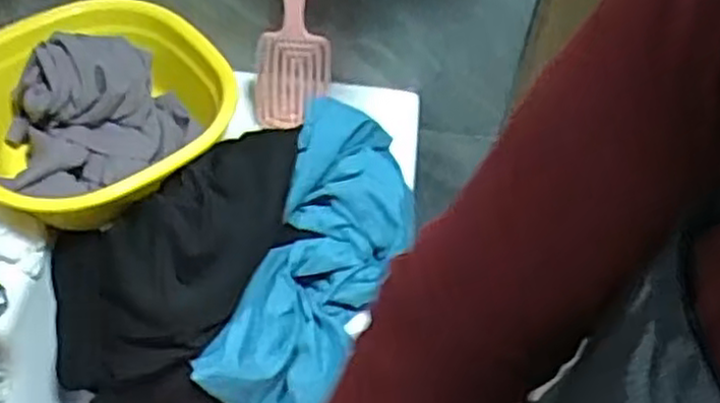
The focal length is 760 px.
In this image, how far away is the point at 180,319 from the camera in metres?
0.63

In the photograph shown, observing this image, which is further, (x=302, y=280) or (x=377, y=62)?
(x=377, y=62)

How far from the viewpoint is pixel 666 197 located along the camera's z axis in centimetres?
25.1

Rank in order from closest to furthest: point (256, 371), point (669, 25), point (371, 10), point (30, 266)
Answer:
point (669, 25)
point (256, 371)
point (30, 266)
point (371, 10)

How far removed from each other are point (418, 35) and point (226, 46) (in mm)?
230

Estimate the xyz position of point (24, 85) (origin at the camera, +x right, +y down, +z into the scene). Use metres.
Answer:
(-0.321, -0.111, 0.726)

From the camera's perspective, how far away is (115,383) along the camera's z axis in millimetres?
670

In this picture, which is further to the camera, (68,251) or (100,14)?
(100,14)

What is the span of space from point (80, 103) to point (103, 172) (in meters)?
0.07

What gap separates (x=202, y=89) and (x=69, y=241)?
204 millimetres

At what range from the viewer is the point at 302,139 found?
2.234 feet

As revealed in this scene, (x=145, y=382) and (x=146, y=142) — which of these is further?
(x=146, y=142)

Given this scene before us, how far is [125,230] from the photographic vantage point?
703 millimetres

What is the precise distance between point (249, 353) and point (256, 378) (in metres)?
0.02

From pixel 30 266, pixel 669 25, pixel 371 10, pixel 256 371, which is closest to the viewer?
pixel 669 25

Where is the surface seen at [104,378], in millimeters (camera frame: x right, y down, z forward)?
(-227, 157, 675)

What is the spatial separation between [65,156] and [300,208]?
22.9cm

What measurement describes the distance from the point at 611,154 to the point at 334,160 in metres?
0.43

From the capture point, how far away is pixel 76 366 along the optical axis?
689mm

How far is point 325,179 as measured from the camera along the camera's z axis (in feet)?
2.25

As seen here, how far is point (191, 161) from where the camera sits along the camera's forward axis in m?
0.69

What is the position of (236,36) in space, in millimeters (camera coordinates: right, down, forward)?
(-141, -189, 865)

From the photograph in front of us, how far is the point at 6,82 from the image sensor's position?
765 mm
